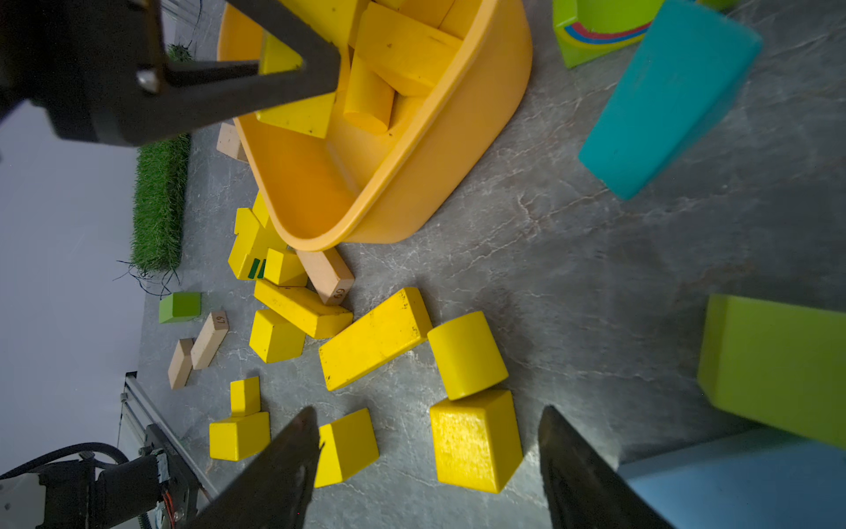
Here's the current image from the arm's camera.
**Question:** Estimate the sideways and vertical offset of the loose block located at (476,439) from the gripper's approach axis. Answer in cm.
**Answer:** right 2.1, down 3.0

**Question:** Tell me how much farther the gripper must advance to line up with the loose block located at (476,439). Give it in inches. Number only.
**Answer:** 0.6

